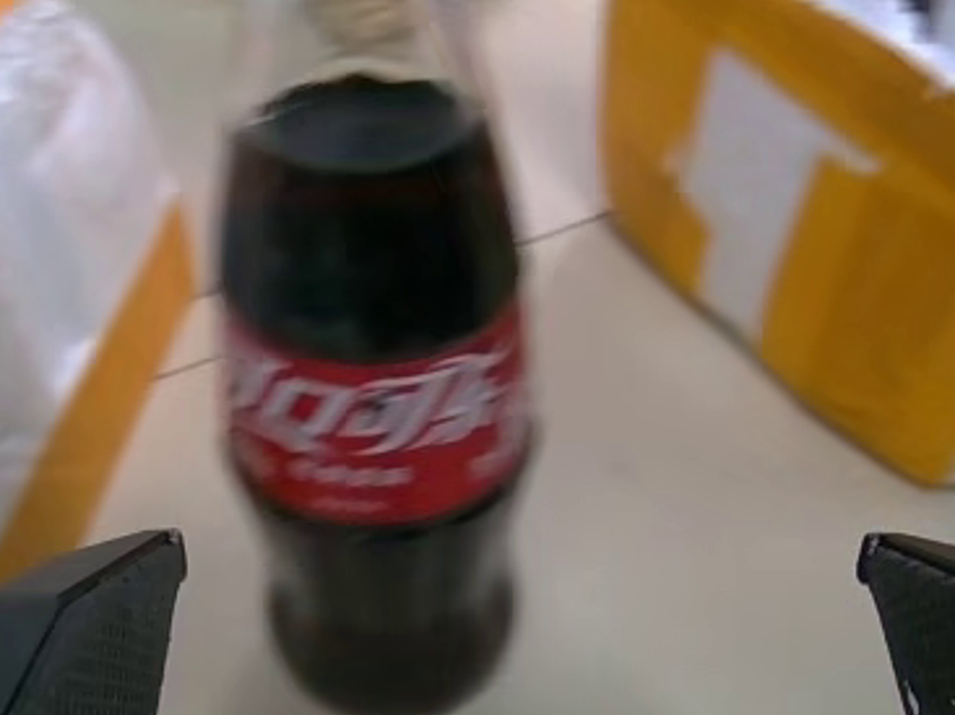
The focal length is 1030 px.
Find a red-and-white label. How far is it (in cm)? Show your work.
Position in the image: (404, 443)
Opposite edges: (230, 426), (529, 412)
Apparent span = √((529 − 230)² + (426 − 412)²) = 299 px
Actual span ≈ 4.8 cm
Depth = focal length × actual span ÷ apparent span = 1030 × 4.8 ÷ 299 = 16.5 cm
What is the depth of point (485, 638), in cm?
22.5
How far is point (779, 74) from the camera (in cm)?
22.9
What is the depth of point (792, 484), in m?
0.261
